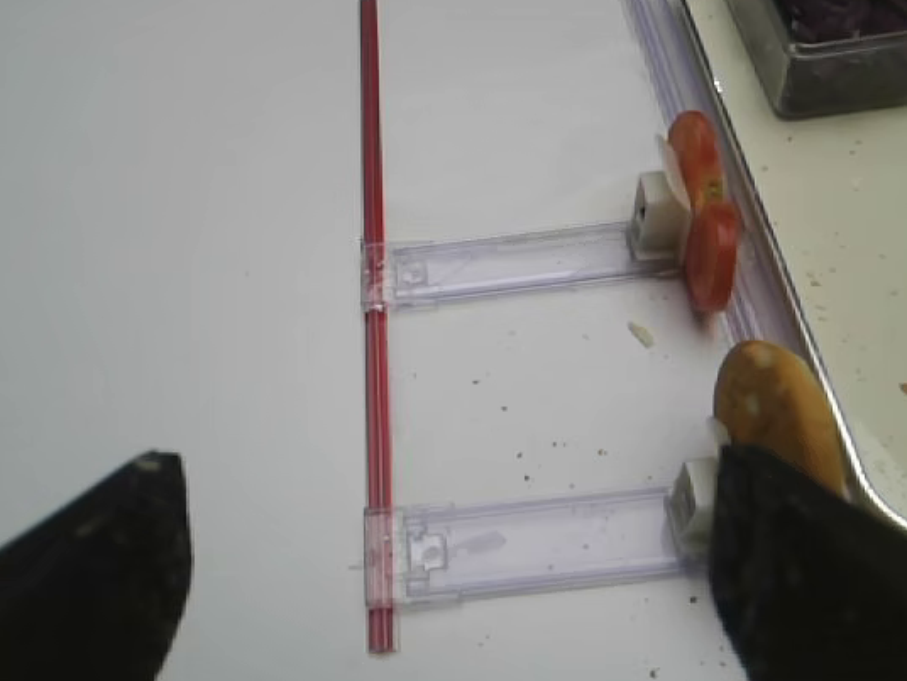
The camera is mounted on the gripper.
Is the tomato slice at pixel <716, 226> left or right of the gripper, and by how much? Right 11.1 cm.
Depth reading at the tomato slice at pixel <716, 226>? 33.7 cm.
